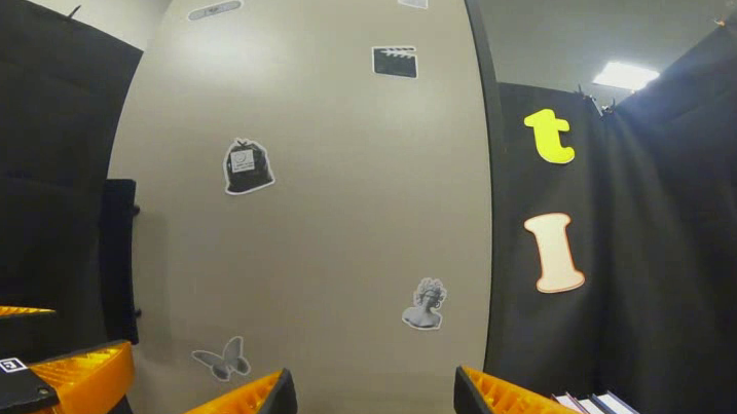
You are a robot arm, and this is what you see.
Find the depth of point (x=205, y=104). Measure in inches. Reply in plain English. Looks like 10 in.
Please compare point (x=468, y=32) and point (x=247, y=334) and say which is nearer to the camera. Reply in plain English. That would be point (x=247, y=334).
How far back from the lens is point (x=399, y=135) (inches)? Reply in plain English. I'd estimate 11 in.
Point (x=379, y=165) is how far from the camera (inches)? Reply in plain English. The depth is 11 in.
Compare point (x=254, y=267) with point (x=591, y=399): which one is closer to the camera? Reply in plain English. Looks like point (x=254, y=267).
